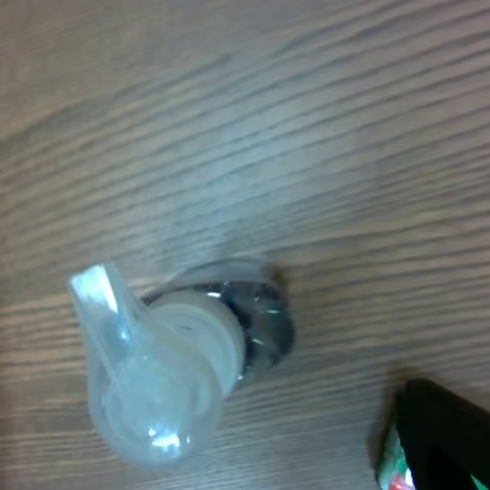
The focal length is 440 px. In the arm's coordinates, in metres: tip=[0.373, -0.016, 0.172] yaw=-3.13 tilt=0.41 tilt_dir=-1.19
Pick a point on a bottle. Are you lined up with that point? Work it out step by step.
Bottle: at (181, 345)
Going straight down, the gripper lands at: (195, 372)
Gap right in the picture ≈ -0.005 m
Gap up in the picture ≈ 0.006 m
Picture right, in the arm's axes = (cos(yaw), sin(yaw)) = (cos(-3.13), sin(-3.13)) = (-1.000, -0.012)
Picture up, in the arm's axes = (-sin(yaw), cos(yaw)) = (0.012, -1.000)
Move = gap right · picture right + gap up · picture up = -0.005 · (-1.000, -0.012) + 0.006 · (0.012, -1.000) = (0.005, -0.006) m
Goal = tip + move = (0.373, -0.016) + (0.005, -0.006) = (0.378, -0.022) m
Length of the move = √(0.005² + (-0.006)²) = 0.008 m
Lined up (within 0.02 m)? 0.008 < 0.02, so yes
